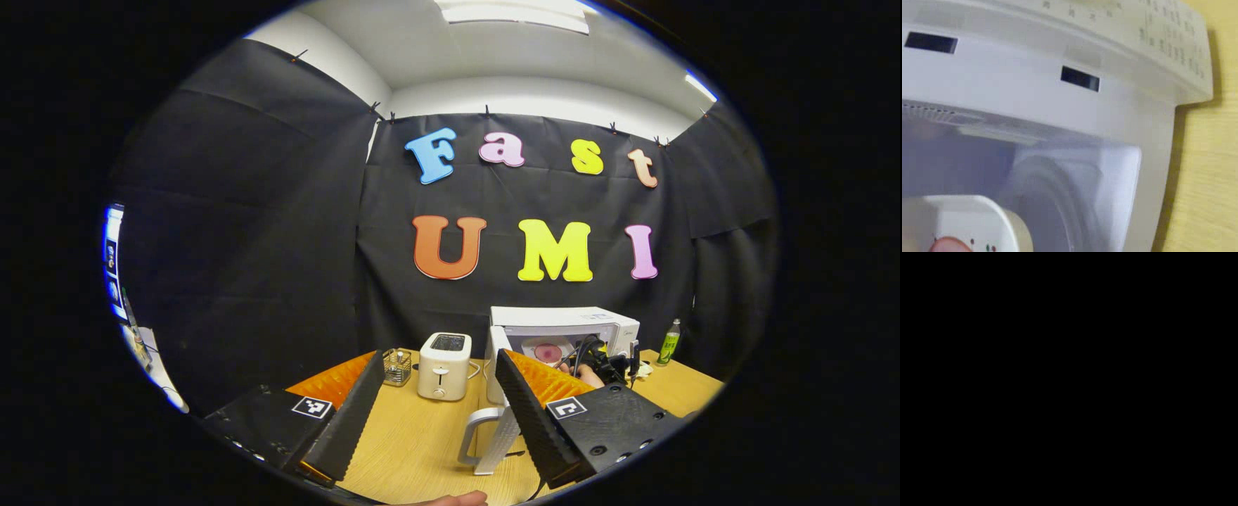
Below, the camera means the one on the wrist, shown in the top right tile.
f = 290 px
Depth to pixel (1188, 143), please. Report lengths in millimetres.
196 mm

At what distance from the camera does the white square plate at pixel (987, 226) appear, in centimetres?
14.3 cm

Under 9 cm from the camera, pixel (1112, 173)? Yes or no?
No

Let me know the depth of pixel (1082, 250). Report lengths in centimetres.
19.3 cm

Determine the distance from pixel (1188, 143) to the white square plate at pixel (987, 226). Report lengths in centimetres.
15.5 cm

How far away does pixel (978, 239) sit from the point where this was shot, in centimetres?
14.6 cm

